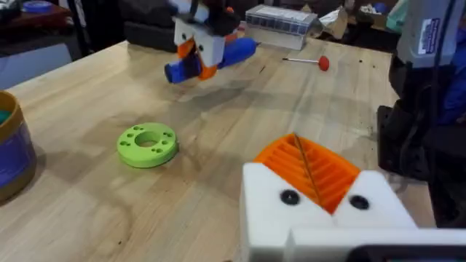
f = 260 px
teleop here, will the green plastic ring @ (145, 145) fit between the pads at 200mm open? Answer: yes
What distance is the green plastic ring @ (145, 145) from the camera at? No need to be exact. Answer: about 419mm
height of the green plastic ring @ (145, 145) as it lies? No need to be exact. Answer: about 21mm
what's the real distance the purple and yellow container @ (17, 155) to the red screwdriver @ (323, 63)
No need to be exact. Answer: about 664mm
